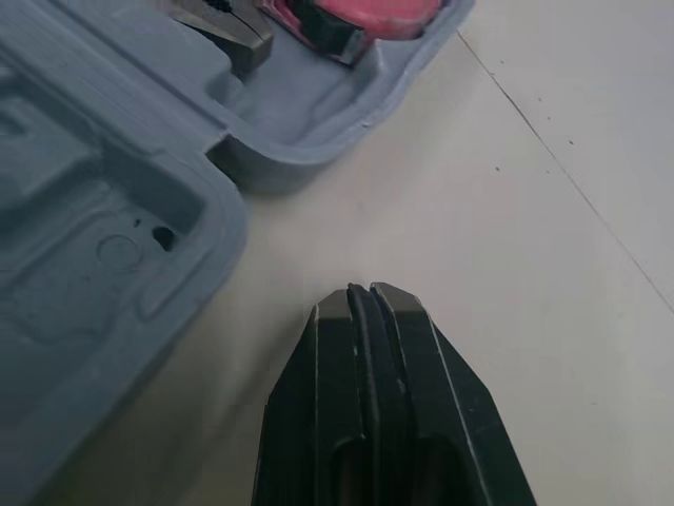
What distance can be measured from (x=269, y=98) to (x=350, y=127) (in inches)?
1.18

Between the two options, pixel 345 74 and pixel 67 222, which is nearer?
pixel 67 222

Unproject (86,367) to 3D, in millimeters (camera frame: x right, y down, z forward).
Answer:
(-39, 18, 64)

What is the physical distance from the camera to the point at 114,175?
0.09 metres

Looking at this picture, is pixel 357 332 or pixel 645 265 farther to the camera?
pixel 645 265

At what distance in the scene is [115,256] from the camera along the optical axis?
8.3 centimetres

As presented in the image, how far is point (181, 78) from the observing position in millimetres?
90

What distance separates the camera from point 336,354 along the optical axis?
67 mm

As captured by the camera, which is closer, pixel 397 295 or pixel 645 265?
pixel 397 295

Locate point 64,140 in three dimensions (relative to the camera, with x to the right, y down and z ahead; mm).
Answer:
(-55, -22, 82)

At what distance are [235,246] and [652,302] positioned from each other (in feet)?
0.53

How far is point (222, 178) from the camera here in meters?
0.08

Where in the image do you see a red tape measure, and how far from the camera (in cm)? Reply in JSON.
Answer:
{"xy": [358, 22], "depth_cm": 12.5}

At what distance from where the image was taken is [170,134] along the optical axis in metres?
0.08

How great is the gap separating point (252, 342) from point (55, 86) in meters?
0.07

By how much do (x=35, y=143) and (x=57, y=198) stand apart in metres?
0.01

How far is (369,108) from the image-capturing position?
0.369 feet

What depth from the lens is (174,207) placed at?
0.09 metres
